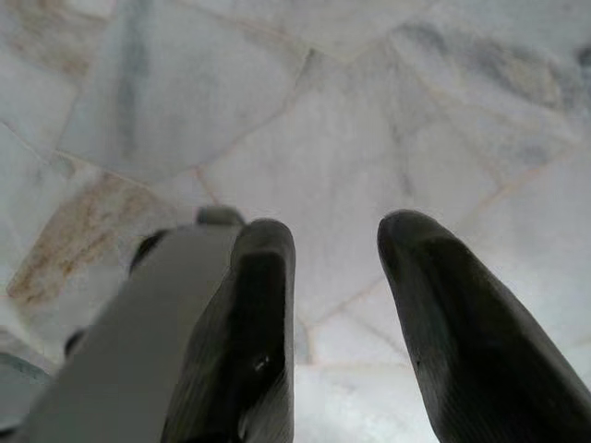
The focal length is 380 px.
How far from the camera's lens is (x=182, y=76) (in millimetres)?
614

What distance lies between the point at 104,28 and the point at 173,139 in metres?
0.228

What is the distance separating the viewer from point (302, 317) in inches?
23.33

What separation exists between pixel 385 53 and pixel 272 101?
0.200 m

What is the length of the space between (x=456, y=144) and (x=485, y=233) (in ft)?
0.489

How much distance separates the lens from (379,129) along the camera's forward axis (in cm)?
60.1

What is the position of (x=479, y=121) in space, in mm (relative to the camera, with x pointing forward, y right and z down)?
(599, 297, -155)

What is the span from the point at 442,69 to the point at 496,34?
107 mm

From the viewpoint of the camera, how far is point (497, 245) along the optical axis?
0.591m

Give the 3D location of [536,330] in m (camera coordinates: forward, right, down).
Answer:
(0.060, 0.039, 0.018)

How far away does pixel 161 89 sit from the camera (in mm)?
614

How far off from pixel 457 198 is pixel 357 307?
0.236 meters

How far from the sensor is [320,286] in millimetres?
594

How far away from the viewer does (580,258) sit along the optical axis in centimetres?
58.8

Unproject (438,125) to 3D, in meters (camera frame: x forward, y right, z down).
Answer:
(0.600, 0.230, -0.148)

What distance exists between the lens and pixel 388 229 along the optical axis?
0.308ft

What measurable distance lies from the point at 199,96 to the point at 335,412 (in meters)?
0.554

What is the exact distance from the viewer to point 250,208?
0.600 m
